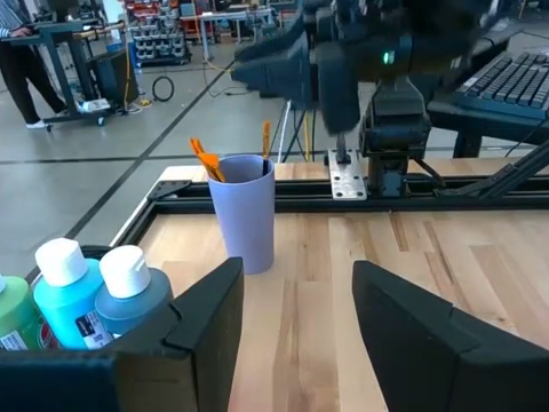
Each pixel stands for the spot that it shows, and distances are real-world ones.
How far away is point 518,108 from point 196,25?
18.149 feet

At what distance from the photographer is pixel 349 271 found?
451 mm

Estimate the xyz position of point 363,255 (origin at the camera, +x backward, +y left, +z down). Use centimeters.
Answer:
(-47.5, -11.3, 6.3)

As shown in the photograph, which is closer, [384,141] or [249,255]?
[249,255]

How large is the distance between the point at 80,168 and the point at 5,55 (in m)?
1.48

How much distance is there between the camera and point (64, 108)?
384.1 centimetres

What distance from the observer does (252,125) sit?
3508mm

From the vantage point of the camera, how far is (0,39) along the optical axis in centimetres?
323.3

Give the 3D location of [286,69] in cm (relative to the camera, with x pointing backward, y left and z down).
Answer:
(-31.3, -1.0, -11.5)

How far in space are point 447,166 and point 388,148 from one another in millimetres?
209

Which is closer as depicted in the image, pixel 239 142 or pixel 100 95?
pixel 239 142

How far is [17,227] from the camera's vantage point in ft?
7.28

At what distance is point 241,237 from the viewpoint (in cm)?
42.9

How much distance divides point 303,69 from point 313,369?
10.46 inches

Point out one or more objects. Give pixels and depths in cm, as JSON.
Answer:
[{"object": "lilac cup", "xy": [241, 214], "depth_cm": 41.0}]

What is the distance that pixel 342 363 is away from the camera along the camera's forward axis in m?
0.34

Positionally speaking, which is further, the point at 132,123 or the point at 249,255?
the point at 132,123

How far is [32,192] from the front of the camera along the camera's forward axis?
2600mm
